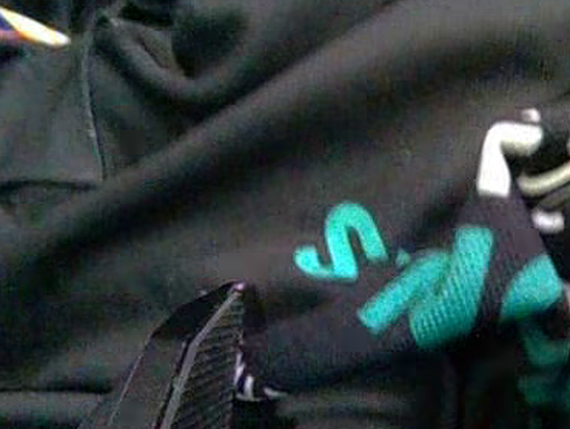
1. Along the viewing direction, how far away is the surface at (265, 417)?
Around 11.2 centimeters.
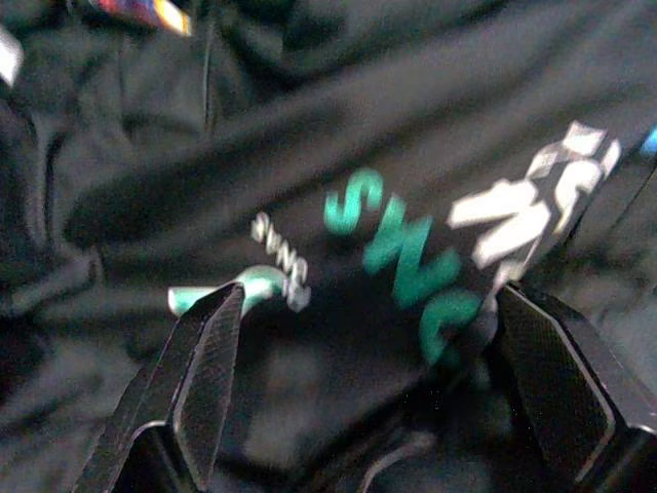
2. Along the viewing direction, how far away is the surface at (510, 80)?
Around 10.4 centimeters.
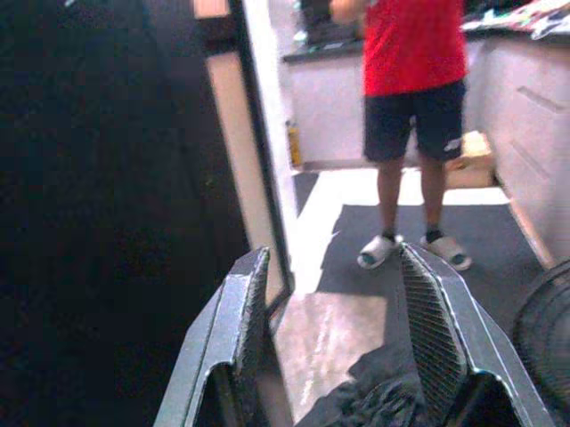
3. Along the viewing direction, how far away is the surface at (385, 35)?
Around 108.1 centimeters.
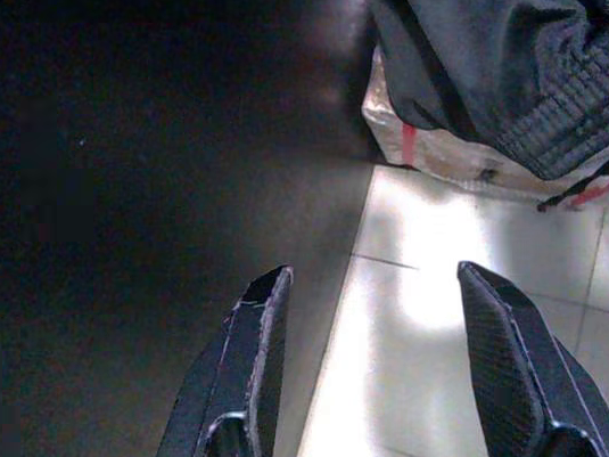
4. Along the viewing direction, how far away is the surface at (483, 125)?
Around 22.1 centimeters.
